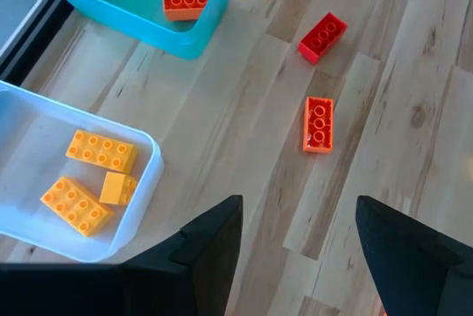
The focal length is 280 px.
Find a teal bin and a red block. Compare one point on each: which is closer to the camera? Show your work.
Teal bin: pixel (135, 17), depth ≈ 30.3 cm
Red block: pixel (328, 31), depth ≈ 37.3 cm
Comparison: 30.3 < 37.3
Closer: teal bin
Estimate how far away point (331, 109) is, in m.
0.35
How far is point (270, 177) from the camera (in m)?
0.34
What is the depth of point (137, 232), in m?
0.32
